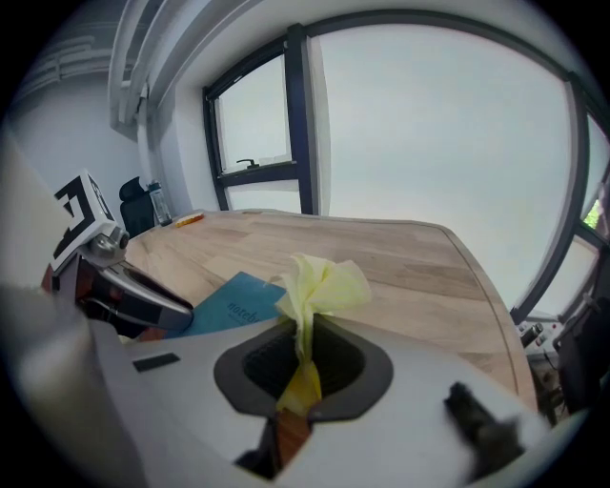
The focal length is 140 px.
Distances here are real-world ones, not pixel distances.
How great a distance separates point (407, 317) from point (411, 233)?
0.25 metres

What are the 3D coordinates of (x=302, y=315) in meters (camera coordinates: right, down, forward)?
(-0.004, 0.049, 0.093)

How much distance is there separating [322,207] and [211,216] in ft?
2.05

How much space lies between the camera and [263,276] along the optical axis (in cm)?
20.8

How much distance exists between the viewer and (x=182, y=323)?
114 mm

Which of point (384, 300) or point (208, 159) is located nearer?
point (384, 300)

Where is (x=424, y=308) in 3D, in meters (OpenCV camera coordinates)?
(0.135, 0.074, 0.131)

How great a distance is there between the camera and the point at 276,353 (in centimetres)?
7.0

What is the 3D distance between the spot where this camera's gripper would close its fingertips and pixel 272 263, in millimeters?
143

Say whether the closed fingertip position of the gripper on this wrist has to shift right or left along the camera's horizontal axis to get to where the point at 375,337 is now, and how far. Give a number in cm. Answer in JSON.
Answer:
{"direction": "right", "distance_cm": 4.2}

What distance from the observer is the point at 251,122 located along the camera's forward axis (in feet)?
2.62

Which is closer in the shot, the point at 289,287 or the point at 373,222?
the point at 289,287

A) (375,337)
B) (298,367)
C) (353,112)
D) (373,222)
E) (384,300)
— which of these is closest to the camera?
(375,337)

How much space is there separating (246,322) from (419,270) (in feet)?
0.81

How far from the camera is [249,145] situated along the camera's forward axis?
0.90m

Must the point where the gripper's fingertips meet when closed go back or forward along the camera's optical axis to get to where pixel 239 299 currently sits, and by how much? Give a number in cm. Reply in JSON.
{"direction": "forward", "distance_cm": 5.0}

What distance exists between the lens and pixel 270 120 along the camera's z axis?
0.74 metres

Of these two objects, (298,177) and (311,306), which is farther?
(298,177)

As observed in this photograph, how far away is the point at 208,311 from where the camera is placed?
0.14 metres

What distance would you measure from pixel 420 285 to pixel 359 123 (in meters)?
0.77

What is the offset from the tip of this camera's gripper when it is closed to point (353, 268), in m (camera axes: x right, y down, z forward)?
(0.043, -0.034, 0.004)

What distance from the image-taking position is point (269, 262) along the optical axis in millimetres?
242

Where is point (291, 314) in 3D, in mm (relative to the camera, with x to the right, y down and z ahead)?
(-11, 48, 93)

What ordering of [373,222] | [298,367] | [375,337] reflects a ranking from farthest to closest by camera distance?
1. [373,222]
2. [298,367]
3. [375,337]

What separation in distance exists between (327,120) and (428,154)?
0.53m

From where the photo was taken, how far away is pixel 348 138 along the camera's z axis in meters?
0.62

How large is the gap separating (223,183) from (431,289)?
1.46m
